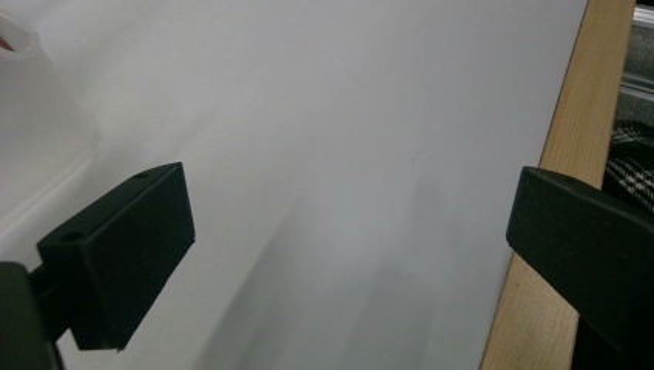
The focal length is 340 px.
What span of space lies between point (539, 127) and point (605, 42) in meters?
0.100

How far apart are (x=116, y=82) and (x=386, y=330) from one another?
18.6cm

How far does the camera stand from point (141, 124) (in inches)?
6.54

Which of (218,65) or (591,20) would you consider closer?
(218,65)

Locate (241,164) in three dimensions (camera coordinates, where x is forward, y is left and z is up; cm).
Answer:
(15.2, 3.8, 0.9)

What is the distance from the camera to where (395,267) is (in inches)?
4.90

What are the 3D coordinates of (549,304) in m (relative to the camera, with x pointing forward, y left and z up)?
(0.116, -0.078, -0.042)

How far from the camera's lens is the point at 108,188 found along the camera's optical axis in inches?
5.77

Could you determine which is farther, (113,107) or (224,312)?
(113,107)

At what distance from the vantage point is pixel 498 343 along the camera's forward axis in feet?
0.360

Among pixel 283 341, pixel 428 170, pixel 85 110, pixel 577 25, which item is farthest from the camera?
pixel 577 25

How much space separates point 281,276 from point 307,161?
0.175ft

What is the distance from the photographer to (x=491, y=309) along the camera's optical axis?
0.379 feet

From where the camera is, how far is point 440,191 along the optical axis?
141 mm

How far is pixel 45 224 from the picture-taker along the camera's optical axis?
0.453 ft

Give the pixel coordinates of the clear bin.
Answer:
[23,47]

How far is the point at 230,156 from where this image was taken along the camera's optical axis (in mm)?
154

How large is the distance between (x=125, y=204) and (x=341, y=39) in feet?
0.538
